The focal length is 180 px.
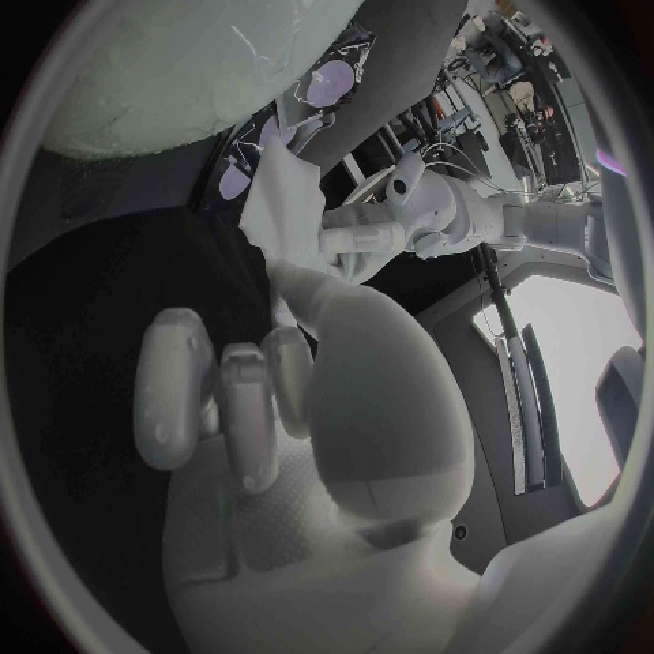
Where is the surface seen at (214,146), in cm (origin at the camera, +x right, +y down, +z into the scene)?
(-15.5, -20.7, 18.7)

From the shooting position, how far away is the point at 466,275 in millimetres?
2264

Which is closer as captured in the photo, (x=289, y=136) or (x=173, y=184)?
(x=173, y=184)

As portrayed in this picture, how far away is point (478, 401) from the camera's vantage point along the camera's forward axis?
112.5 cm

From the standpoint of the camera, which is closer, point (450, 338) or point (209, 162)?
point (209, 162)

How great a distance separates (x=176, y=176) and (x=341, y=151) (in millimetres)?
467

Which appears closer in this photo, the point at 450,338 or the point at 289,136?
the point at 289,136

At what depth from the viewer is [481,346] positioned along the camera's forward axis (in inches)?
56.03

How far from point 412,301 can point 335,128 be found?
275.9 centimetres

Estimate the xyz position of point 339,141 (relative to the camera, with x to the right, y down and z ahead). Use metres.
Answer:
(0.049, -0.409, 0.406)

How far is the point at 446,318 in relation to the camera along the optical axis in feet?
6.98

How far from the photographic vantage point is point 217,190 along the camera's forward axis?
0.785 feet

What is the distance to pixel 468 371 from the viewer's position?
139.1 centimetres

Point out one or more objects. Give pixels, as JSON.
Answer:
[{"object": "mask", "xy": [284, 191]}]

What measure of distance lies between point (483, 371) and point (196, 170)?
2012 mm

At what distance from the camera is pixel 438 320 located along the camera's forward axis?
7.316 feet

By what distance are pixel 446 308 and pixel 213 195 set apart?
279.7 cm

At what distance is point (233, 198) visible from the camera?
0.949ft
